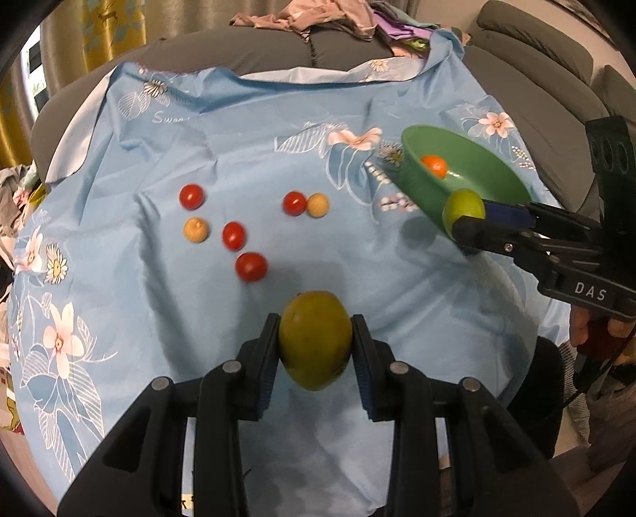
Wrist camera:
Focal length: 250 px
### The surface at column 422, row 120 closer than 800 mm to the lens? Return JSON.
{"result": true}

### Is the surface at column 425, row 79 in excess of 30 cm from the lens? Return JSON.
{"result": true}

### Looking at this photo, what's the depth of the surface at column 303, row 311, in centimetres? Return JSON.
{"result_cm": 9.9}

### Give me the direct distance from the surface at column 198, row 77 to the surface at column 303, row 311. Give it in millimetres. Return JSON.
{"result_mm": 523}

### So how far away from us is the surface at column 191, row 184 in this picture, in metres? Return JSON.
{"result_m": 0.251}

